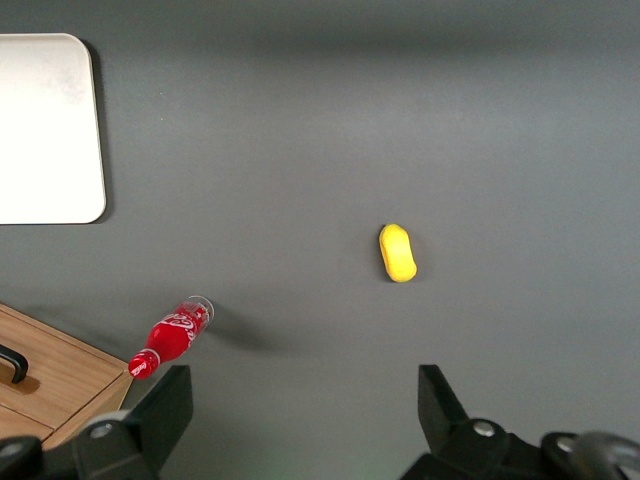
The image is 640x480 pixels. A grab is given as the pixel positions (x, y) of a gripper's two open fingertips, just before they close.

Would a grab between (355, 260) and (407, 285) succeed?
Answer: No

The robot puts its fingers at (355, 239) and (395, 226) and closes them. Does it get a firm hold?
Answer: No

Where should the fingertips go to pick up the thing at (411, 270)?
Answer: [[375, 258], [415, 246]]

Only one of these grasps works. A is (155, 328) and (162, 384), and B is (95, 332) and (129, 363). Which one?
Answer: A

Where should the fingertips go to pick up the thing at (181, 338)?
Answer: [[136, 340], [170, 369]]

